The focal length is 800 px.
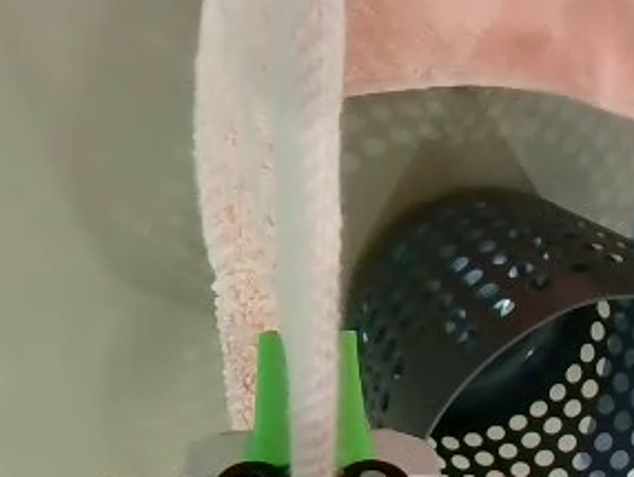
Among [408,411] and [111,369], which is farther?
[111,369]

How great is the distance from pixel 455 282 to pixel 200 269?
0.574 feet

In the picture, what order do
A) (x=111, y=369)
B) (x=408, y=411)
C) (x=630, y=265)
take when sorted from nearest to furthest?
1. (x=630, y=265)
2. (x=408, y=411)
3. (x=111, y=369)

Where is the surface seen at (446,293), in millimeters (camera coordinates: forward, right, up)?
(450, 74, -32)

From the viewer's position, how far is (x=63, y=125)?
468 mm

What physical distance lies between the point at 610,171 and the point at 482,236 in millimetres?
170

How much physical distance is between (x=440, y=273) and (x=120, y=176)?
0.675 feet

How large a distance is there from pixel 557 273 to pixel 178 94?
24.6 cm

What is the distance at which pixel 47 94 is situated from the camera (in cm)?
45.8

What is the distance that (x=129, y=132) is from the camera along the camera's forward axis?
1.577ft

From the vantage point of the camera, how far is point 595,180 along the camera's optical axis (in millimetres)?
586

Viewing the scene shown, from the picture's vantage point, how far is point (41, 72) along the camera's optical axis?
45.1cm

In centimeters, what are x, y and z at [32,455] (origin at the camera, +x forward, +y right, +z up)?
(56.4, -21.2, -16.7)

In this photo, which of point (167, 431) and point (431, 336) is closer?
point (431, 336)

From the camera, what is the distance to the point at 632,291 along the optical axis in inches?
14.36

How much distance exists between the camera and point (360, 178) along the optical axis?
534mm

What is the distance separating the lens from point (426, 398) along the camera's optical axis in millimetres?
411

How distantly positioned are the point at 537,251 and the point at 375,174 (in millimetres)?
138

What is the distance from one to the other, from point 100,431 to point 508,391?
32.0cm

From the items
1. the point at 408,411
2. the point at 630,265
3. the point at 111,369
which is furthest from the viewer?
the point at 111,369

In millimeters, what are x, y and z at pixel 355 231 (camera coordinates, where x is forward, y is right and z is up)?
(550, 27, 4)

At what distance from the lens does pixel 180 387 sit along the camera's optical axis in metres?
0.57
